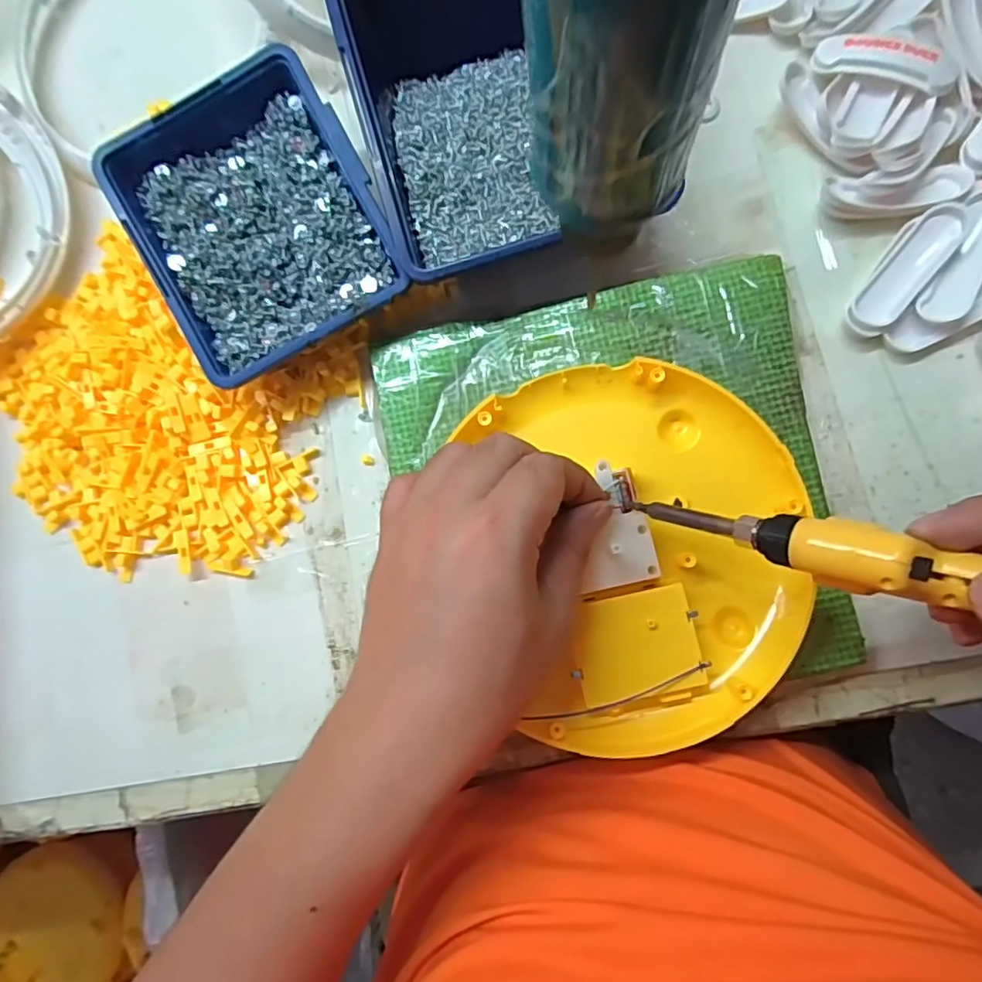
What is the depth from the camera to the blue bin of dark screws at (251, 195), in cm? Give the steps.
Edge pixels: (186, 95), (324, 338)
Physical span across the line of sight ~ 15.0 cm
Span in pixels = sqrt((324 - 186)**2 + (338 - 95)**2) = 279 px
Focal length ~ 590 px
Depth = focal length * physical span / span in pixels = 590 * 15.0 / 279 = 31.7 cm
